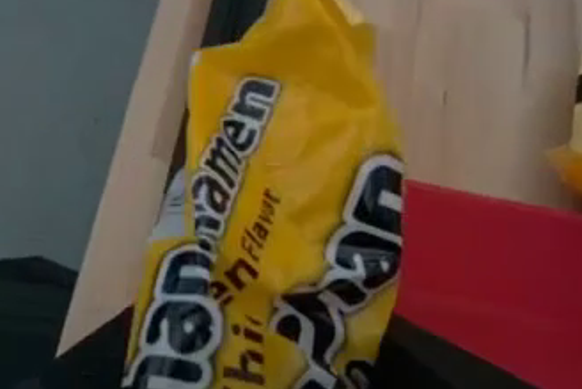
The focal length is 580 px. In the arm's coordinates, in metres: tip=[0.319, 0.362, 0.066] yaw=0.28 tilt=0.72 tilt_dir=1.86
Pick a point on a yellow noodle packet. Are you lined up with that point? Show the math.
Yellow noodle packet: at (261, 283)
Spot straight below the gripper: (266, 334)
Error right in the picture: about -0.003 m
Error up in the picture: about -0.001 m
Picture right, in the arm's axes = (cos(yaw), sin(yaw)) = (cos(0.28), sin(0.28)) = (0.961, 0.276)
Picture up, in the arm's axes = (-sin(yaw), cos(yaw)) = (-0.276, 0.961)
Move = error right * picture right + error up * picture up = -0.003 * (0.961, 0.276) + (-0.001) * (-0.276, 0.961) = (-0.003, -0.002) m
New position = tip + move = (0.319, 0.362) + (-0.003, -0.002) = (0.316, 0.360) m
Distance to move = sqrt((-0.003)^2 + (-0.002)^2) = 0.004 m
Lined up (within 0.02 m)? 0.004 < 0.02, so yes
